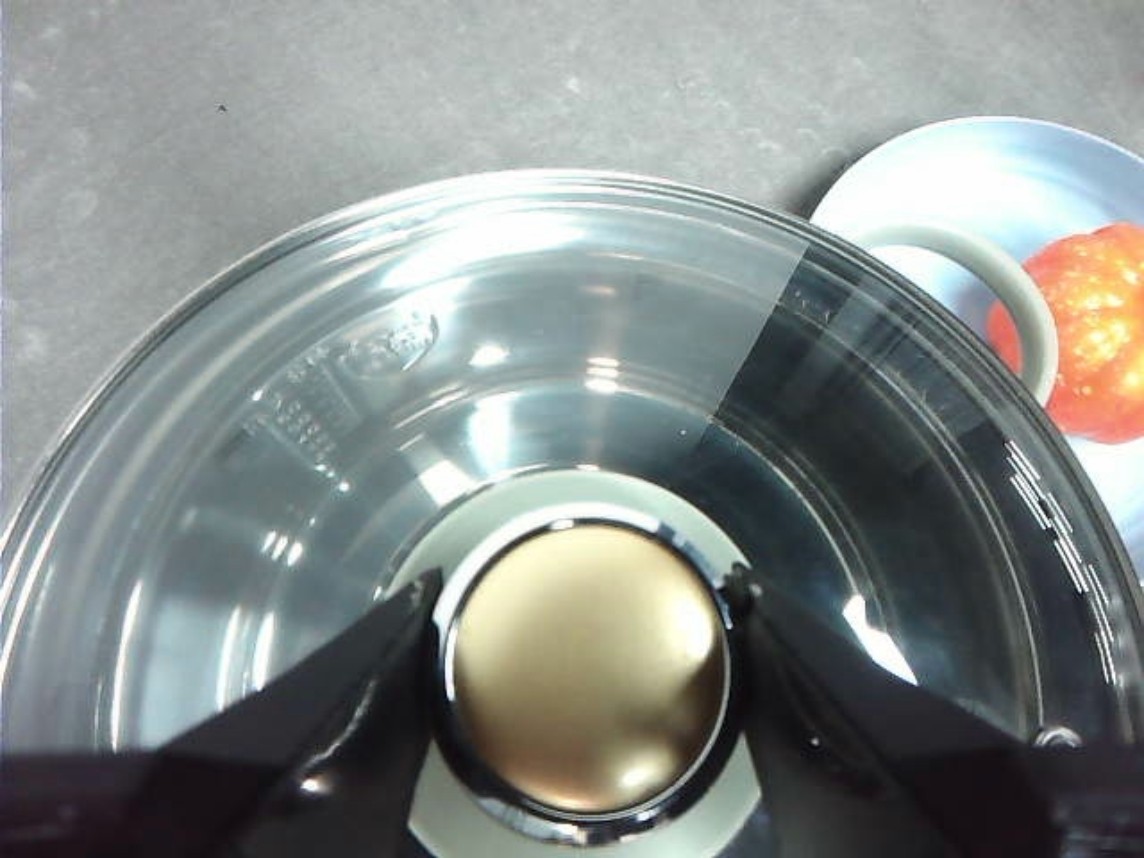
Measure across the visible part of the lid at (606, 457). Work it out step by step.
Physical size ≈ 22.5 cm
Edges: (50, 462), (1067, 453)
Size in the image = √((1067 − 50)² + (462 − 453)²) = 1017 px
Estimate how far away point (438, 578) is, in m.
0.126
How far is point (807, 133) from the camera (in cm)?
38.0
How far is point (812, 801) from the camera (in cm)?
9.1
